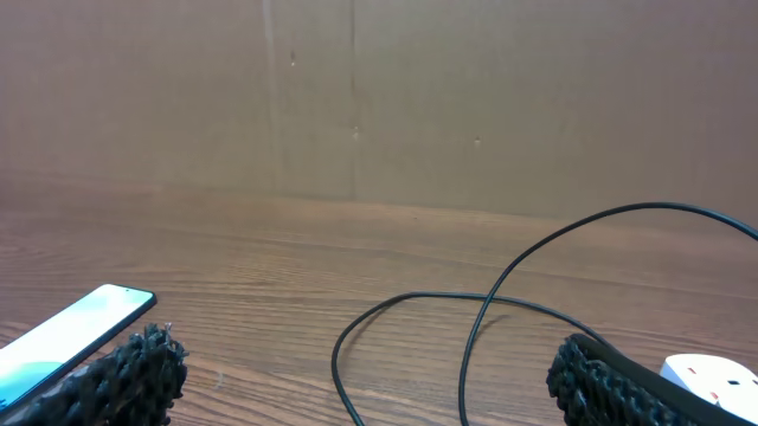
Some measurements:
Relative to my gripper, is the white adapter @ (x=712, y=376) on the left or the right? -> right
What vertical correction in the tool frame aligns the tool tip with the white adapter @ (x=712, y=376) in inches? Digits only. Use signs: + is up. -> -6.5
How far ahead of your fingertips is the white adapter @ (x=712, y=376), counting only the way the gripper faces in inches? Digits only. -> 5.7
